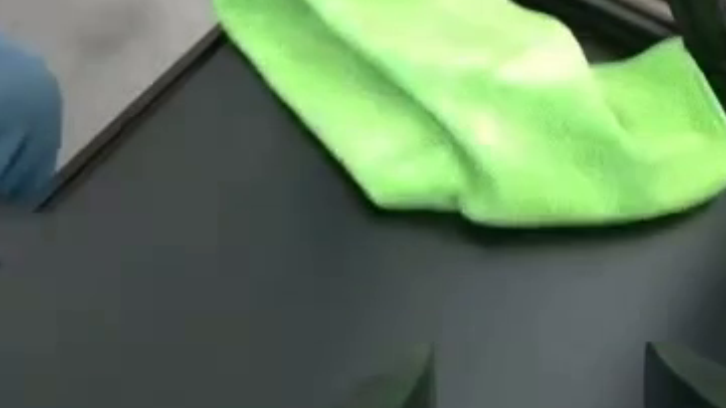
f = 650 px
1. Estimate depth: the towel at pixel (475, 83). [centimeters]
29 cm
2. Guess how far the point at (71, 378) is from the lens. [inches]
10 in
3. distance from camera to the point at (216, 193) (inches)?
12 in
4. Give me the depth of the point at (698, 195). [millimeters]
296 mm
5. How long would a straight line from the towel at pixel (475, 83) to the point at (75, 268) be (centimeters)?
18 cm
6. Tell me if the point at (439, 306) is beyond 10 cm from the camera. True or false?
True
